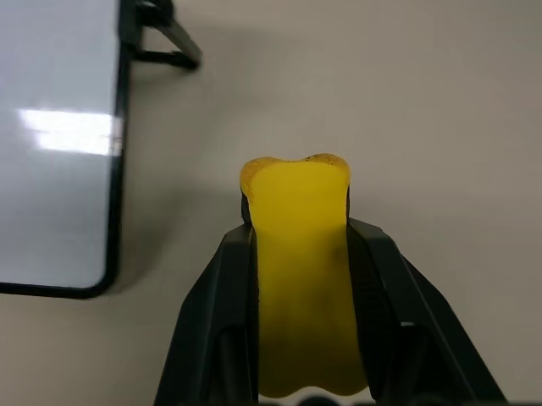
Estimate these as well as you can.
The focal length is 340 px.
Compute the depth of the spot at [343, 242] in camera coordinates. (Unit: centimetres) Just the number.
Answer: 9.1
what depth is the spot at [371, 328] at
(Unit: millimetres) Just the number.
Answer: 71
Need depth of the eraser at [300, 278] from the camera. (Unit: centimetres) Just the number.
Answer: 8.6
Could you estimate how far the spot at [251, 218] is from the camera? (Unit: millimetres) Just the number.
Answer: 91
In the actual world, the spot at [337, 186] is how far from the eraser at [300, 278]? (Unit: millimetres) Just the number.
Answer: 28
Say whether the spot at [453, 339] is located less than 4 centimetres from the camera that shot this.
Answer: no
